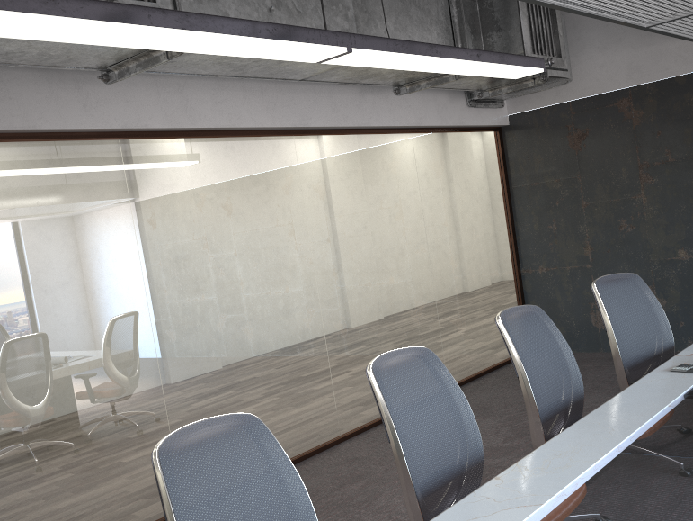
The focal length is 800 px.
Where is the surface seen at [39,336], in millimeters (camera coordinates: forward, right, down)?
(4409, -1706, 424)

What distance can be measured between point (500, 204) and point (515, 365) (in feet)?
16.6

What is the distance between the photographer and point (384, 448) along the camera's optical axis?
5843 mm

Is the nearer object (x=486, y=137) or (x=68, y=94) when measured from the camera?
(x=68, y=94)

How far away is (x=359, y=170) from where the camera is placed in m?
6.67

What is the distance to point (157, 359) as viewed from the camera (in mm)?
4984

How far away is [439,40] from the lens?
228 inches

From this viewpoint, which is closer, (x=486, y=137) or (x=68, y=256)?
(x=68, y=256)

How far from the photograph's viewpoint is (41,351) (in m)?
4.41

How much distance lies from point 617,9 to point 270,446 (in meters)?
2.07

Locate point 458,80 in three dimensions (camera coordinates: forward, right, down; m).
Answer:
(6.48, 0.90, -1.45)

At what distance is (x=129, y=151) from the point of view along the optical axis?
4.97 m

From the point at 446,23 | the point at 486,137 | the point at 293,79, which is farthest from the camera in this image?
the point at 486,137

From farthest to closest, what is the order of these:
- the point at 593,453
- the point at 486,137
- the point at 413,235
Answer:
the point at 486,137, the point at 413,235, the point at 593,453

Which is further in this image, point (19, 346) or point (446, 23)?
point (446, 23)

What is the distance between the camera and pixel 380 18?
5.26m

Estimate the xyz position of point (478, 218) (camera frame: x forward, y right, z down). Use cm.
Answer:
(804, 133, -42)

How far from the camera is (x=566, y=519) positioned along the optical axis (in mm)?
2247

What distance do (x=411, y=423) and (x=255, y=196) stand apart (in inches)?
126

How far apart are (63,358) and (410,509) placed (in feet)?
8.31

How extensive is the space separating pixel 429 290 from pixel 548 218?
1802 mm

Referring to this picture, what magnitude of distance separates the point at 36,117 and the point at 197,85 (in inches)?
46.9

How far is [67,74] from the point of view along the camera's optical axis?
15.0 feet
